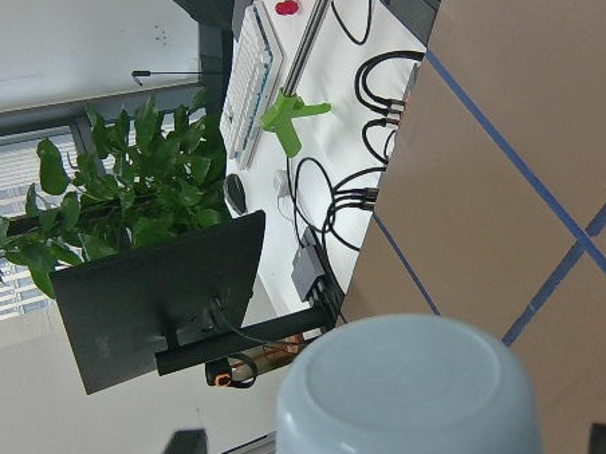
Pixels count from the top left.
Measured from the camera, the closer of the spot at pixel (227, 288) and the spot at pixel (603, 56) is the spot at pixel (603, 56).
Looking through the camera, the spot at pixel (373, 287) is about 821 mm away.
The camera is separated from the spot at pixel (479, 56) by 511 mm.
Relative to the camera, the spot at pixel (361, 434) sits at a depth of 125 mm.
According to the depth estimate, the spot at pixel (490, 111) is 517 mm from the camera.
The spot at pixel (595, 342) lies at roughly 471 mm from the camera.
